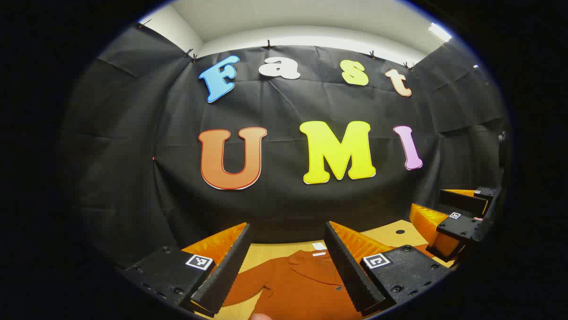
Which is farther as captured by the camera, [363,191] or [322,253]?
[363,191]

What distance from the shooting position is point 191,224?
608mm

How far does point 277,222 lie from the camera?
23.66 inches

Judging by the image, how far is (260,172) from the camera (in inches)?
24.23

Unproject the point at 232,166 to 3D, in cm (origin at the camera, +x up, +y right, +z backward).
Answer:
(-3.1, -22.0, -62.2)

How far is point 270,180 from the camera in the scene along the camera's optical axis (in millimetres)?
609

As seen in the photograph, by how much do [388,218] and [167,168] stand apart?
3.861ft

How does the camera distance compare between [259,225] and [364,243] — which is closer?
[364,243]

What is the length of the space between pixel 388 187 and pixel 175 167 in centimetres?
104.4

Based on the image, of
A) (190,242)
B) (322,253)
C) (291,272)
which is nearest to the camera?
(291,272)

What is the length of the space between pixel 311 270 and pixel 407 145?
810 mm

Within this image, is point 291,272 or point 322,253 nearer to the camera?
point 291,272

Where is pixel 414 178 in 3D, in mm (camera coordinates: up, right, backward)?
(-116, 724, -604)

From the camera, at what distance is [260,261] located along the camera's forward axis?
0.464 metres

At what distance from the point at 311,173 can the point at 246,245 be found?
517mm

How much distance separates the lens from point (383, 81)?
69.8cm

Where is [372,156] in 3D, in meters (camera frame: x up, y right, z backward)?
(0.020, 0.414, -0.621)

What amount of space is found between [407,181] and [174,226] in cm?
126.2

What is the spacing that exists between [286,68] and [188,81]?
1.908ft

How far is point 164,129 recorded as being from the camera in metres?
0.611

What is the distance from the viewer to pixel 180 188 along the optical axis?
599 millimetres

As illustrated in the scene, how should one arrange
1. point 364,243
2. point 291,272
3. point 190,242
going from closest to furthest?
point 364,243
point 291,272
point 190,242

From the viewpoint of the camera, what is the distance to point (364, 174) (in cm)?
60.7
